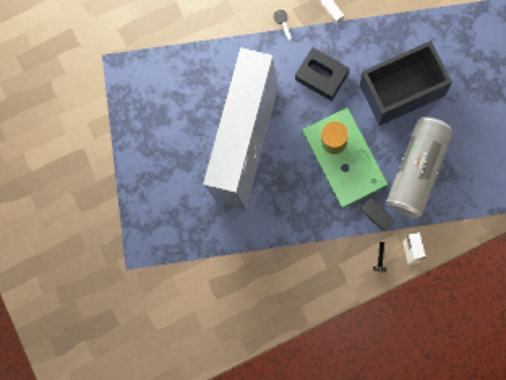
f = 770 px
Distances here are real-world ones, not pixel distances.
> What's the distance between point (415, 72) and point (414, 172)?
16.7 centimetres
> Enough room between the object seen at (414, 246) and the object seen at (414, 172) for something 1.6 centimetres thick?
yep
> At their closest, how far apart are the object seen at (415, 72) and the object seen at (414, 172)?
2.1 centimetres
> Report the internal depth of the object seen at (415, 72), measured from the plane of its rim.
5.6 centimetres
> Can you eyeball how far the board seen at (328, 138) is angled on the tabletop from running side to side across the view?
64 degrees
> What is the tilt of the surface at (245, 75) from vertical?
90 degrees
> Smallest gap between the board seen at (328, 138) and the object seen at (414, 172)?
1.0 centimetres
